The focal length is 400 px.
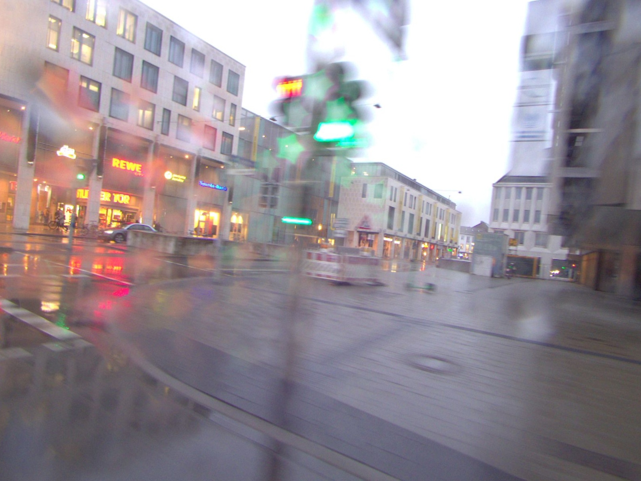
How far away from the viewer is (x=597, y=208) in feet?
36.0

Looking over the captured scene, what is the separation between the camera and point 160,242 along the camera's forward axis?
19.0 meters

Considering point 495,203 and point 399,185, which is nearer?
point 495,203

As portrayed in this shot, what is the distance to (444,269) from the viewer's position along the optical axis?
142ft

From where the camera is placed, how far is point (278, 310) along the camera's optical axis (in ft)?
26.5

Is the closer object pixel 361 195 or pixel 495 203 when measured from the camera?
pixel 495 203

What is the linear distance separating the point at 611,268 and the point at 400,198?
47431 mm

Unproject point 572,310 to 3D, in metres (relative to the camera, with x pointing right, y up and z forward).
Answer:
(8.82, -2.34, 13.25)

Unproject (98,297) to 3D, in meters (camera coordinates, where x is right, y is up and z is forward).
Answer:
(-4.26, -1.05, 7.86)

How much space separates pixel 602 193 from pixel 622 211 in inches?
50.4

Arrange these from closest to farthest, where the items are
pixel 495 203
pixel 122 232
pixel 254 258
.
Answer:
pixel 254 258 < pixel 122 232 < pixel 495 203

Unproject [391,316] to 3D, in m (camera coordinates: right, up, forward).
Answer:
(1.55, -1.58, 8.48)

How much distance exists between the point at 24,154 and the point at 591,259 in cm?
4774

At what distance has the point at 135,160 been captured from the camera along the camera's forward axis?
4244 cm

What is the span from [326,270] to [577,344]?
8465 mm

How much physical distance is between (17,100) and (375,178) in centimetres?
5143

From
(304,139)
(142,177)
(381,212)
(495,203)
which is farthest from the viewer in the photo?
(381,212)

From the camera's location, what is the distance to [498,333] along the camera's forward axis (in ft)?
25.1

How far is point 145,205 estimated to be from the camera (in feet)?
132

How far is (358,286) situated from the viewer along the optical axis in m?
14.4

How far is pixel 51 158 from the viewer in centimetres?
3618

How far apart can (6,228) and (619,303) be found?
40609 mm

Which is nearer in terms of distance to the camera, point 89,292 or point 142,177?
point 89,292
